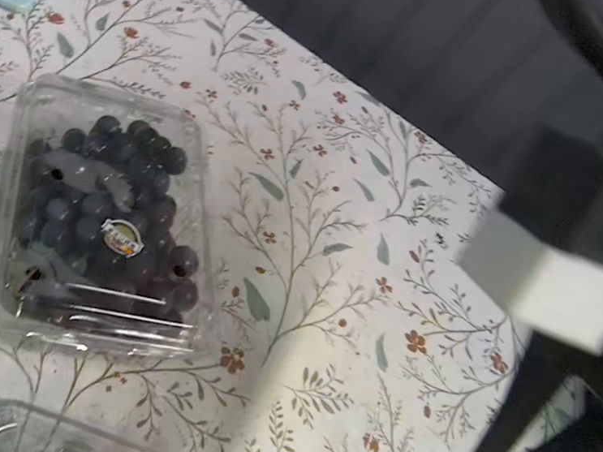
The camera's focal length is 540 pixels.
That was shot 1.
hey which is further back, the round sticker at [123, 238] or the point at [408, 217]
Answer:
The point at [408, 217]
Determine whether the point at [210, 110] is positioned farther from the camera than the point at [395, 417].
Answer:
Yes
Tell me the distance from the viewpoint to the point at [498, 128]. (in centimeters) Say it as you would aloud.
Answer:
Seventy centimetres
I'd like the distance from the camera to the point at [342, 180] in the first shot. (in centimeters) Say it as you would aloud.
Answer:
Fifty-four centimetres
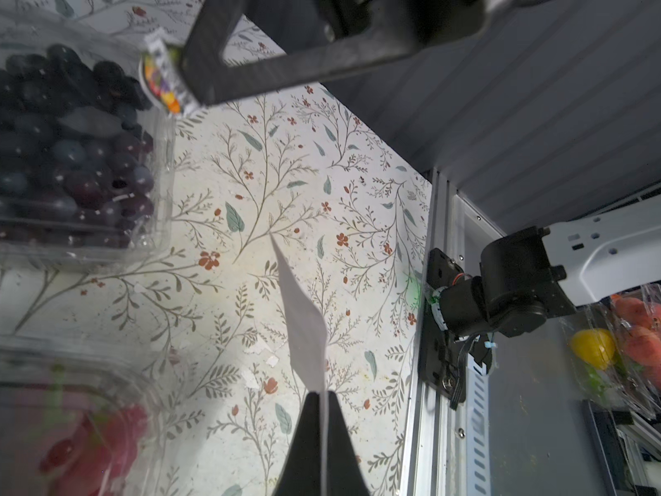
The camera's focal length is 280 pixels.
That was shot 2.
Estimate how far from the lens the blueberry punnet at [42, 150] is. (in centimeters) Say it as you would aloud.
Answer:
Sixteen centimetres
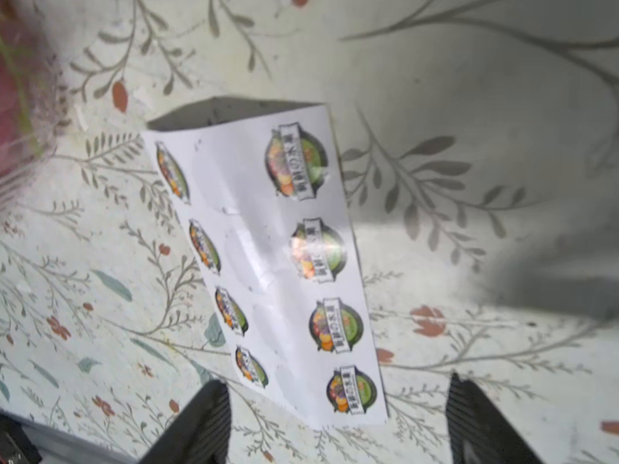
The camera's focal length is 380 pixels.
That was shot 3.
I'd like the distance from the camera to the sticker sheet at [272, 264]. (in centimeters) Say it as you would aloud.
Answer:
Fourteen centimetres
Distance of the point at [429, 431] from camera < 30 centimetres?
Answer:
Yes
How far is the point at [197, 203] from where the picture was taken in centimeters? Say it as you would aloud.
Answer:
Fourteen centimetres
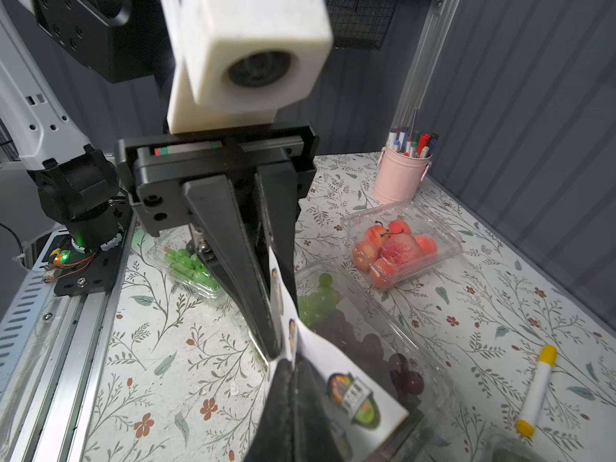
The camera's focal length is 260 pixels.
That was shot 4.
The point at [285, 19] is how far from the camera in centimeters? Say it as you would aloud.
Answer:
Six centimetres
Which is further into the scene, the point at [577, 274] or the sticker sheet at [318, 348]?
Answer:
The point at [577, 274]
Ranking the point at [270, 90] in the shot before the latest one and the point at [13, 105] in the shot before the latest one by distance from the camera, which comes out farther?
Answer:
The point at [13, 105] in the shot before the latest one
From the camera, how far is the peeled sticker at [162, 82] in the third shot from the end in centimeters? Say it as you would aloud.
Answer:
Nine centimetres
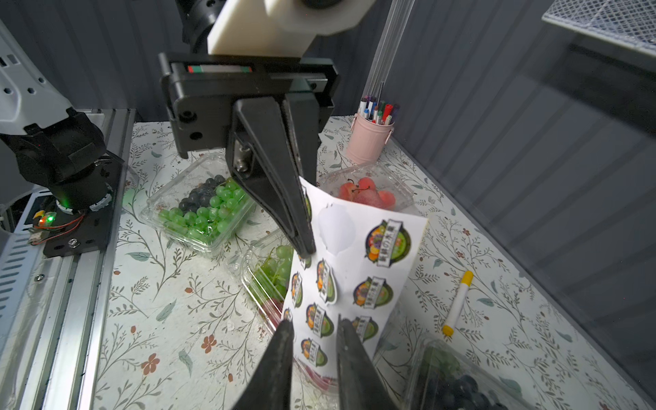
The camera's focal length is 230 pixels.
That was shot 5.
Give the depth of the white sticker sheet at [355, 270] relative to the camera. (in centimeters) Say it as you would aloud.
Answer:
Ten centimetres
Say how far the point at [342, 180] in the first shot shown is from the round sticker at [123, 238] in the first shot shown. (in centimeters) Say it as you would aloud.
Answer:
Twenty-eight centimetres
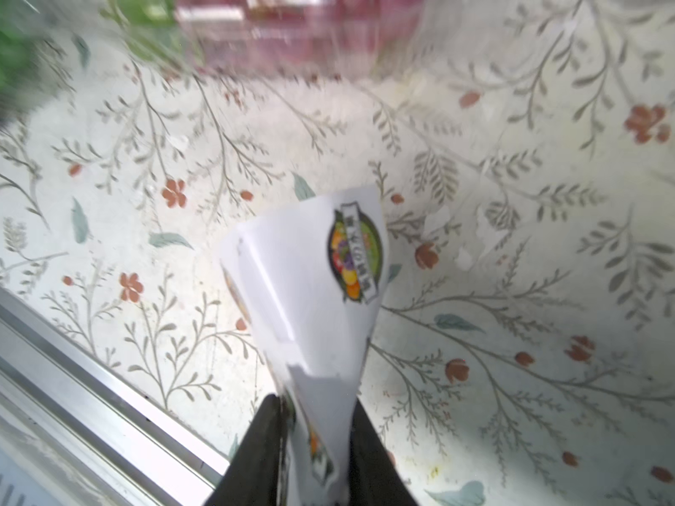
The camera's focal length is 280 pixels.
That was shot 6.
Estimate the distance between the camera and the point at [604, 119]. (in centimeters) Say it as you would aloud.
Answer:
Fifteen centimetres
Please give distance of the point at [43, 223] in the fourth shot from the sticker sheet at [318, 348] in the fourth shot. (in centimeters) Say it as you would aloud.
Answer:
Fifty-eight centimetres
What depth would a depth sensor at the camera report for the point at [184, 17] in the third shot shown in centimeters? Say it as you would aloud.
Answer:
Eleven centimetres
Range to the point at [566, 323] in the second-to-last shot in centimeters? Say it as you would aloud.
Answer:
Forty-two centimetres
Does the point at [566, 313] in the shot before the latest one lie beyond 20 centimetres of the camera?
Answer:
Yes
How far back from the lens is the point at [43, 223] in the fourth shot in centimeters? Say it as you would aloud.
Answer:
Forty-three centimetres
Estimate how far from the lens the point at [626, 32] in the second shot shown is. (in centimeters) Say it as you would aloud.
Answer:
Thirty-nine centimetres
